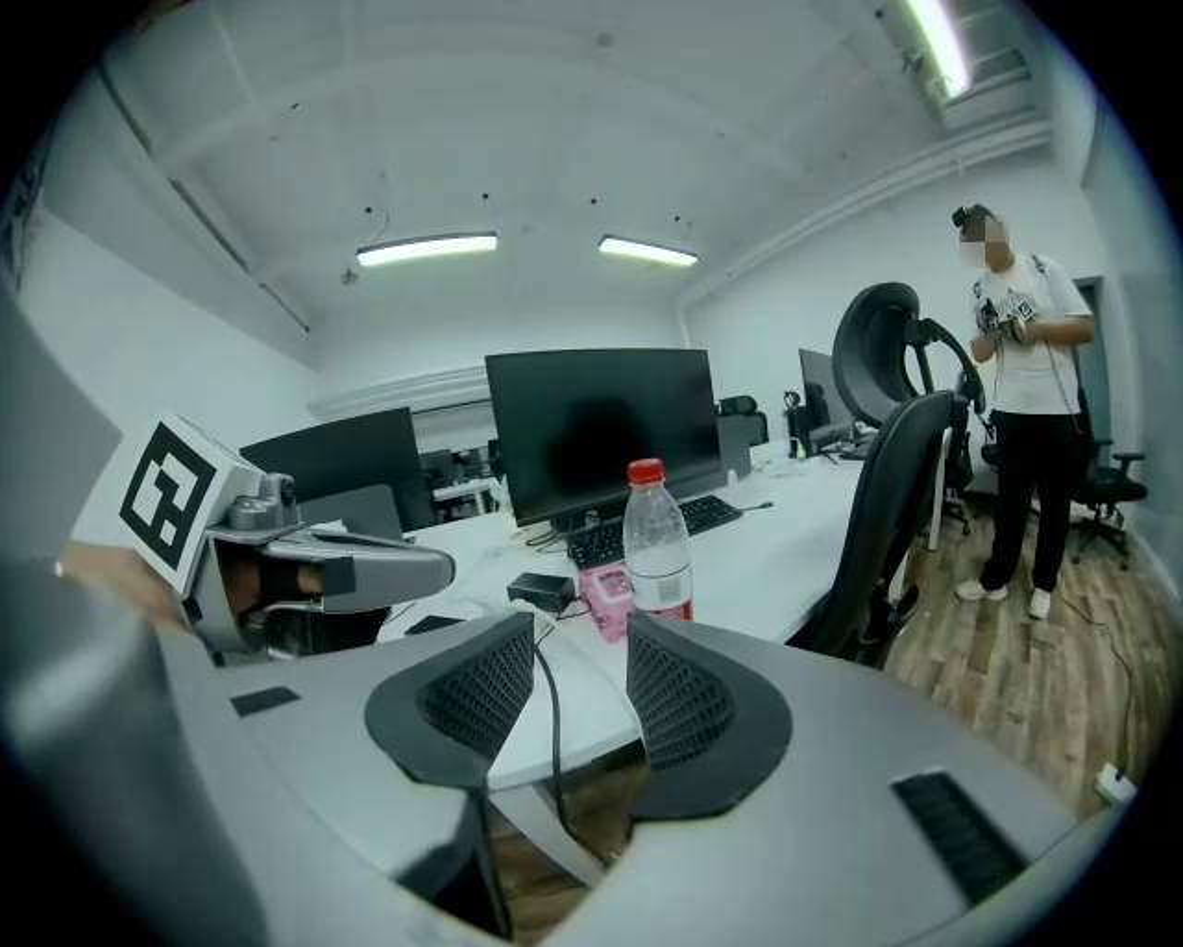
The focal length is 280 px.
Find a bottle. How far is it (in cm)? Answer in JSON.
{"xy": [655, 528], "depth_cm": 24.1}
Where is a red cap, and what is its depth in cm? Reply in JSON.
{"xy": [642, 472], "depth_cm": 24.5}
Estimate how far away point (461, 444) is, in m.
3.107
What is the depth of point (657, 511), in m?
0.242
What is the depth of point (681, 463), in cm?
72.4
